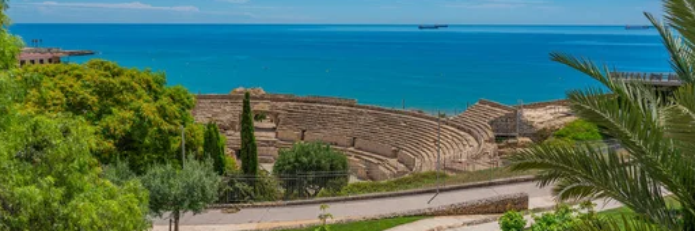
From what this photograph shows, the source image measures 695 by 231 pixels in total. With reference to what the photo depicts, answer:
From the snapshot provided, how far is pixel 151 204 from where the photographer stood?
636 inches

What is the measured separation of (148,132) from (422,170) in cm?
1310

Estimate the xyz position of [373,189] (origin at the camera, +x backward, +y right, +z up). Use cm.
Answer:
(-2426, 105, -293)

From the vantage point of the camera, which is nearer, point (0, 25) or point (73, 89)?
point (0, 25)

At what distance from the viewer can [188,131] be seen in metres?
25.1

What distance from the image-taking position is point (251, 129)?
27.0 m

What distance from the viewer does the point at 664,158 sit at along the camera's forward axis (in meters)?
6.29

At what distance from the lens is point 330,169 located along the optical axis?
88.3 feet

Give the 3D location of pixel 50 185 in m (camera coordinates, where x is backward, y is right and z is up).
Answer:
(-7.87, -3.75, -0.88)

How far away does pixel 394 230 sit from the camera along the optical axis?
17.7 meters

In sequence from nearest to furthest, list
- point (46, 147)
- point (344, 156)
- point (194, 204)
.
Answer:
1. point (46, 147)
2. point (194, 204)
3. point (344, 156)

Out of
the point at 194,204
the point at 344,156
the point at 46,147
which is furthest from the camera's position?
the point at 344,156

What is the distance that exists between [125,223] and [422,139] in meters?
28.7

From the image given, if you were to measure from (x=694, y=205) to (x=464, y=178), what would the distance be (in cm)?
1779

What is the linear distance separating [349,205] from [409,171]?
10750 millimetres

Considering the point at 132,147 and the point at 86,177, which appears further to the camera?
the point at 132,147

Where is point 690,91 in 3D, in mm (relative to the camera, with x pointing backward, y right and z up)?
(-5845, 3317, 230)

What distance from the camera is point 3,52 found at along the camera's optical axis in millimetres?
8051

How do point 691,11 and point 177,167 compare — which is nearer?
point 691,11

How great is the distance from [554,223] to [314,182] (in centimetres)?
1378

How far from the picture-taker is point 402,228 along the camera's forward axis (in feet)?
58.5

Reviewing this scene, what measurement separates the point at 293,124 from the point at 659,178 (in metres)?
37.1

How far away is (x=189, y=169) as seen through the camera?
649 inches
